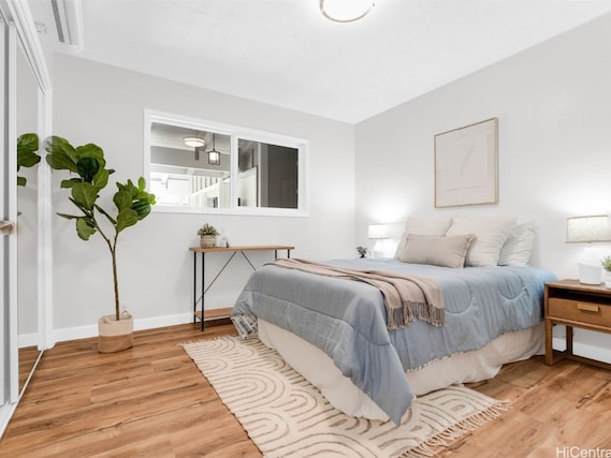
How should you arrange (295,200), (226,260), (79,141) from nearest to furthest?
(79,141) → (226,260) → (295,200)

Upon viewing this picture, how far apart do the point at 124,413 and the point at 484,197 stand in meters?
3.37

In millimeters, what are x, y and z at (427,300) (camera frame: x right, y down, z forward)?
(679, 399, 1850)

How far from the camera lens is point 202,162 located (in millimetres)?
3805

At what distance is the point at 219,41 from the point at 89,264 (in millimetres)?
2298

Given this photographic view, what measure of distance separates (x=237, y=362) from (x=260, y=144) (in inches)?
107

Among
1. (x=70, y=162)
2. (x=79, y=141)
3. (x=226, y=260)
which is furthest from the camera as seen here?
(x=226, y=260)

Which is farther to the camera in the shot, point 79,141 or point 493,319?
point 79,141

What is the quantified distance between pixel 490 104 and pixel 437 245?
61.3 inches

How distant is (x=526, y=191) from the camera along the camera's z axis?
2981 millimetres

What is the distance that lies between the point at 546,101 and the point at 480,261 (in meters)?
1.49

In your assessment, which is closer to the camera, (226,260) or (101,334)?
(101,334)

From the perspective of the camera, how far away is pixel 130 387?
2056 millimetres

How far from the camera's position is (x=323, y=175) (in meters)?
4.61

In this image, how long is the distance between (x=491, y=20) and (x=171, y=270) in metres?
3.56

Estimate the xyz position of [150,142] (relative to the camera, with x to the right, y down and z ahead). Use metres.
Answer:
(-1.62, -0.91, 3.44)

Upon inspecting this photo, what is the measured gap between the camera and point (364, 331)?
1650mm

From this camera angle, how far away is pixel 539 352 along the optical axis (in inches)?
104

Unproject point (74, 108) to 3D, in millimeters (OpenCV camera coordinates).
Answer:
(-2081, -1084, 2955)

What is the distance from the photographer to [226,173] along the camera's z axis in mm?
3922

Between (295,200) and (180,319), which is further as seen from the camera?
(295,200)

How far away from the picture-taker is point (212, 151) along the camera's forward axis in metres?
3.90

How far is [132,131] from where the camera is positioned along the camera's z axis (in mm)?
3232
